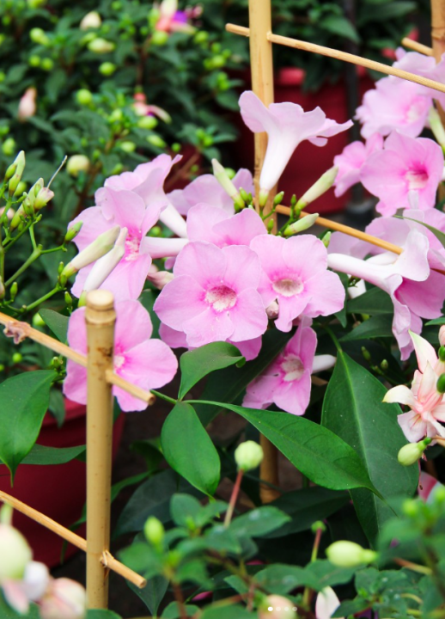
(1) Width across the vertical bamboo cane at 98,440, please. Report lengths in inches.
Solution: 0.5 inches
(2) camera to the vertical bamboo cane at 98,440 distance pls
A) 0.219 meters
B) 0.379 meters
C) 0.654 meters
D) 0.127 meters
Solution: C
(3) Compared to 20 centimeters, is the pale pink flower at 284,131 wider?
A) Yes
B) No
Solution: B
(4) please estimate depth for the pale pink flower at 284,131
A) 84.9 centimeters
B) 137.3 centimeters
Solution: A
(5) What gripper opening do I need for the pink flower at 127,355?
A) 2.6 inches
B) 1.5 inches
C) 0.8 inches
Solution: A
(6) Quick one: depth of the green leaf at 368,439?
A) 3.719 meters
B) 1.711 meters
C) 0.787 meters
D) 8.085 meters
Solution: C
